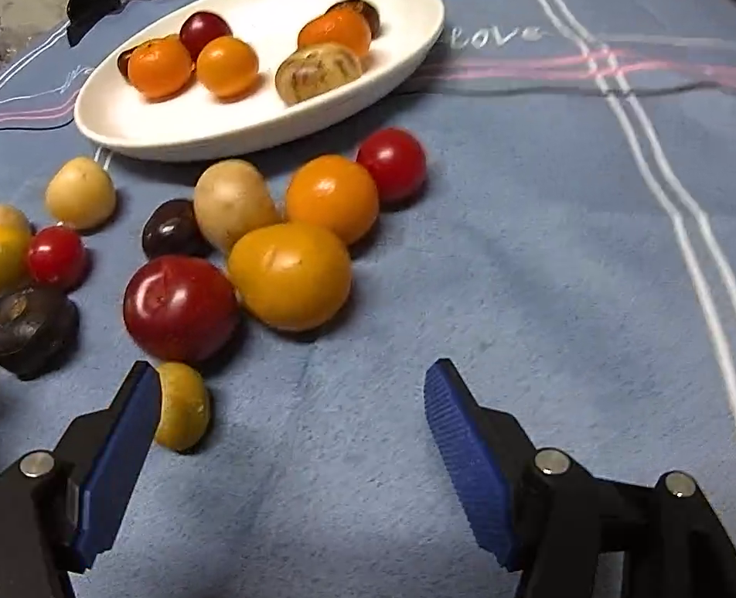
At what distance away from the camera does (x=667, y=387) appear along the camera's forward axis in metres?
0.131

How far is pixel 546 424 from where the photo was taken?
0.438 ft

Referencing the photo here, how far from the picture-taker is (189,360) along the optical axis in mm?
147

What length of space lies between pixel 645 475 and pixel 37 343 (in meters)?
0.218

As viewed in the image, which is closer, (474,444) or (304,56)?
(474,444)

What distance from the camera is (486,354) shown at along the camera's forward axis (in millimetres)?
151

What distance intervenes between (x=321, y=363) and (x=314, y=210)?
0.180 ft

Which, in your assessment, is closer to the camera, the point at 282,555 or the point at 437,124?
the point at 282,555

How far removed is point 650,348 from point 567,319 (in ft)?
0.106

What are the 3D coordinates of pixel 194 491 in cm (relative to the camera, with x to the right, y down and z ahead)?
(-5.2, 6.1, 13.3)

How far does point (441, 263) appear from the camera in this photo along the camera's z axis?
175 mm

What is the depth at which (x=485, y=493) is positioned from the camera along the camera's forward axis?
0.082 meters

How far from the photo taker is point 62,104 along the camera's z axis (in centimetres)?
33.0

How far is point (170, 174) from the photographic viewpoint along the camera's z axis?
233mm

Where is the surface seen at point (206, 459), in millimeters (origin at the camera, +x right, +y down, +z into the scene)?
(-49, 52, 139)

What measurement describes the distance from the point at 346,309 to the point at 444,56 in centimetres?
19.1

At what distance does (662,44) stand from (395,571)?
0.331 metres

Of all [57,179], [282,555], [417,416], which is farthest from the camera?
[57,179]

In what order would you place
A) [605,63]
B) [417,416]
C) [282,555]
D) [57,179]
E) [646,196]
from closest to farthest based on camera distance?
[282,555] < [417,416] < [646,196] < [57,179] < [605,63]

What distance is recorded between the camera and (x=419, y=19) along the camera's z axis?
269 millimetres

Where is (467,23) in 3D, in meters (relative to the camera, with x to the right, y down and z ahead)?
(0.077, -0.190, 0.291)

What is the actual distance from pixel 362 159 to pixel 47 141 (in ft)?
0.903

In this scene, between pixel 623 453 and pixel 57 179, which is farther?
pixel 57 179
